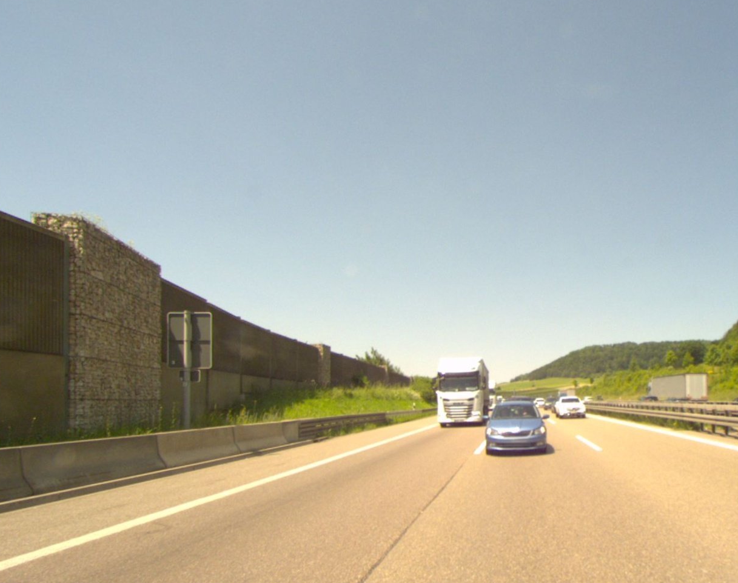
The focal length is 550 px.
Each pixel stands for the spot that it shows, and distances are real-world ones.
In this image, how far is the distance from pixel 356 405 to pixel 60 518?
34862 mm

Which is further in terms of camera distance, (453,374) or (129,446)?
(453,374)

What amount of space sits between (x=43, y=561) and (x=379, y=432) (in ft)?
72.8

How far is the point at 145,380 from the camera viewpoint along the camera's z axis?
18.9 m

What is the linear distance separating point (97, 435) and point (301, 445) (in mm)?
7594

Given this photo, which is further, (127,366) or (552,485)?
(127,366)

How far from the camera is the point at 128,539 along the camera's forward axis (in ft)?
25.4

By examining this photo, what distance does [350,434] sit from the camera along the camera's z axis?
2698cm

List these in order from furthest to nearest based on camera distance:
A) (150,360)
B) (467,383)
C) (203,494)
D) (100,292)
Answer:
(467,383) → (150,360) → (100,292) → (203,494)

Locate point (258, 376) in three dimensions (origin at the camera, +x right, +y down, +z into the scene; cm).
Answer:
(-564, 486, 3269)

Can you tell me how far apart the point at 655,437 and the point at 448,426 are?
14.6 metres

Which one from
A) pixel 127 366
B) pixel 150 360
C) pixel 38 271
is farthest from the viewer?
pixel 150 360

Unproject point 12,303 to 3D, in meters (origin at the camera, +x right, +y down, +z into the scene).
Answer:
(-6.95, 0.49, 13.92)

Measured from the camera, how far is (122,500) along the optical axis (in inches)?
432

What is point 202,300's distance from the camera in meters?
25.0

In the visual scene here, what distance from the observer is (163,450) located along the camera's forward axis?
1422 centimetres

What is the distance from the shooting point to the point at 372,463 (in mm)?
14609

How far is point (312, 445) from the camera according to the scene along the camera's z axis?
72.1ft

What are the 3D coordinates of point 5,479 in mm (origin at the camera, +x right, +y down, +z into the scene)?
(-5677, 3188, 10447)

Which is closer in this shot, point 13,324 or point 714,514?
point 714,514

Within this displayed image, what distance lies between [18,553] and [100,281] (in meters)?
10.1

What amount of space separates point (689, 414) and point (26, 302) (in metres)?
23.6

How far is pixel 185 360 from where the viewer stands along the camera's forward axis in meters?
17.6
